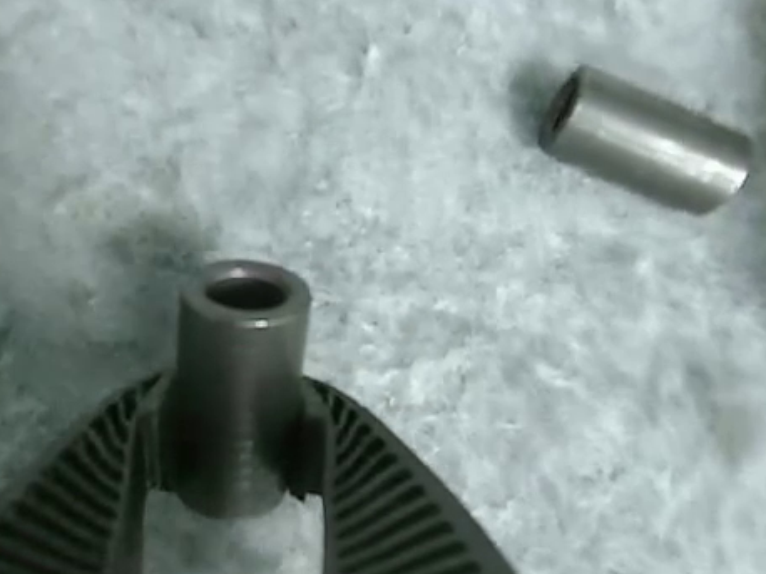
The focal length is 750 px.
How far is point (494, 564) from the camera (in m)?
0.08
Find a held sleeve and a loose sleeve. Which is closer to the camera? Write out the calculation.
Held sleeve: at (241, 385), depth ≈ 9.8 cm
Loose sleeve: at (644, 139), depth ≈ 13.9 cm
Compare the depths: 9.8 < 13.9
Closer: held sleeve
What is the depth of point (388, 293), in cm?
13.9
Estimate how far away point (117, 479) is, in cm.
9.5
